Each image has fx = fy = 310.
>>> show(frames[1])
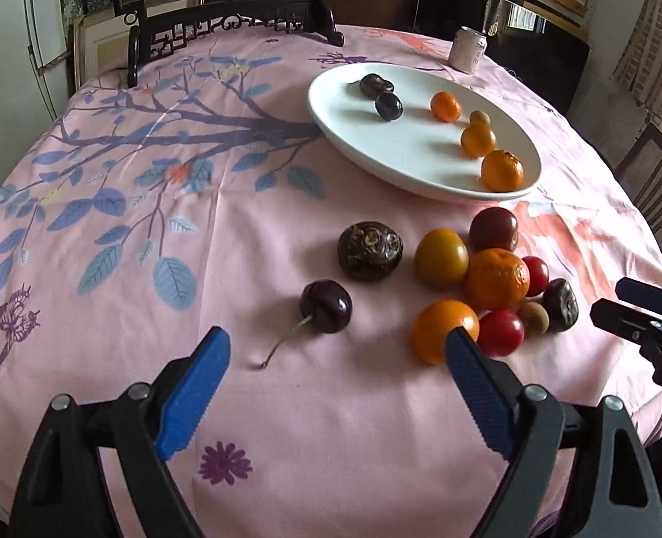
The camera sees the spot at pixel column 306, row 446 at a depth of 13.5 cm.
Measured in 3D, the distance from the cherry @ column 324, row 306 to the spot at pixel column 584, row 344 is 21.1 cm.
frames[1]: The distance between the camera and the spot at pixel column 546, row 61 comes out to 117.9 cm.
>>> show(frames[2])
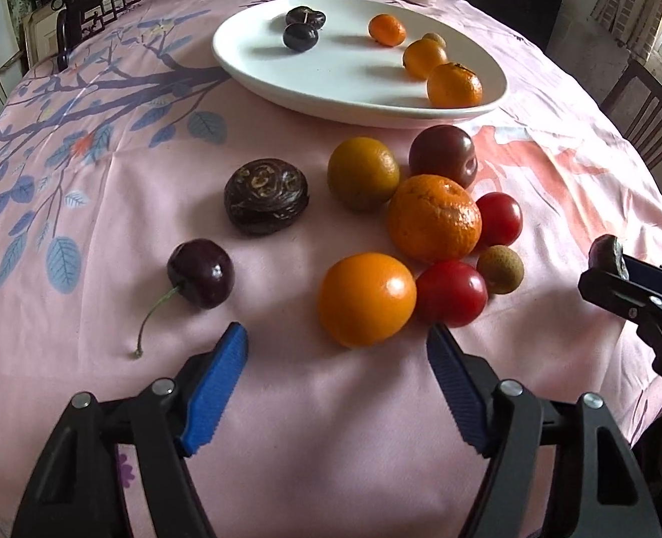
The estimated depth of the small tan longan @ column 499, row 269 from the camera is 12.9 cm.
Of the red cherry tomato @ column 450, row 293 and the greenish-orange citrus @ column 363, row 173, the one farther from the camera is the greenish-orange citrus.
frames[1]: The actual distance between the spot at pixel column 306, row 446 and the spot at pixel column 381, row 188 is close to 19.6 cm.
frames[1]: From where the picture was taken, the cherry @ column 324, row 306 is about 15.9 cm away.
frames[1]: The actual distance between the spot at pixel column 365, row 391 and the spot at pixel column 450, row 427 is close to 5.3 cm.
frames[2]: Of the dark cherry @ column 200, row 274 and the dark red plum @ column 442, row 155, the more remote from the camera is the dark red plum.
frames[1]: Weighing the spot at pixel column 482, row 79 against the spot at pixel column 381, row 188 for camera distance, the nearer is the spot at pixel column 381, row 188.
